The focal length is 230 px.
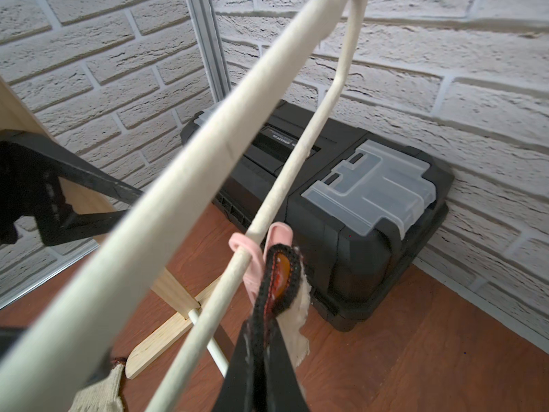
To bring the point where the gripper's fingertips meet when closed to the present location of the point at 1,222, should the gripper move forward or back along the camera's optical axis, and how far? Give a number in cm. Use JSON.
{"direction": "forward", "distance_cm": 3.0}

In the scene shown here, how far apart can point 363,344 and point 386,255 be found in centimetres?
16.7

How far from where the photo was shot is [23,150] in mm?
118

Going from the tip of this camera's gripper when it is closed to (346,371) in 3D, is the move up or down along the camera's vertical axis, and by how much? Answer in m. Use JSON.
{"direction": "down", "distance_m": 0.151}

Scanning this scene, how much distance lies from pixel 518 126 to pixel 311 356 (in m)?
0.33

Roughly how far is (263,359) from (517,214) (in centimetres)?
32.9

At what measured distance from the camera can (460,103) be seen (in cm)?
24.8

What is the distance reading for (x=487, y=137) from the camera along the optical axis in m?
0.25

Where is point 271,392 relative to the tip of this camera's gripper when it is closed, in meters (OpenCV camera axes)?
(0.004, -0.003, -0.034)

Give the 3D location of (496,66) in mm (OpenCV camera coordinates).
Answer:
(198, -116, 216)

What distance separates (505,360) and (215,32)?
71.7 cm

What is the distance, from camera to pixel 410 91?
27.4cm

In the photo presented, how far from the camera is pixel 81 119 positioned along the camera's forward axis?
0.43m

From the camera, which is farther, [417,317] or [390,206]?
[417,317]

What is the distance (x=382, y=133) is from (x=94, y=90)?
521 millimetres

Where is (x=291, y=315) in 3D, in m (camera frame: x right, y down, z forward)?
(0.007, 0.048, 0.111)

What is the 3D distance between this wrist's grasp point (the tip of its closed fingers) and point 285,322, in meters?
0.02

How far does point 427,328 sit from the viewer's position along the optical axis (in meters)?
0.34

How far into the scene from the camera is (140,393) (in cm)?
30.7

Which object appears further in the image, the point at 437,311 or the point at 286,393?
the point at 437,311

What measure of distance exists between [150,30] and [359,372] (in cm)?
65.8

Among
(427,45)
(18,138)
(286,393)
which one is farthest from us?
(427,45)

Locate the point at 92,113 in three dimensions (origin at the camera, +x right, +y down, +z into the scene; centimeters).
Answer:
(-36.6, -17.3, 43.9)

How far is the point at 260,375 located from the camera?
0.07 m

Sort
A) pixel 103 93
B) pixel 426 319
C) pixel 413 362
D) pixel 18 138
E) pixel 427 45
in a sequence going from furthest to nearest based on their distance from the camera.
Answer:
1. pixel 103 93
2. pixel 426 319
3. pixel 413 362
4. pixel 427 45
5. pixel 18 138

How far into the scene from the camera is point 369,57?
11.25 inches

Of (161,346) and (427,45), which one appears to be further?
(161,346)
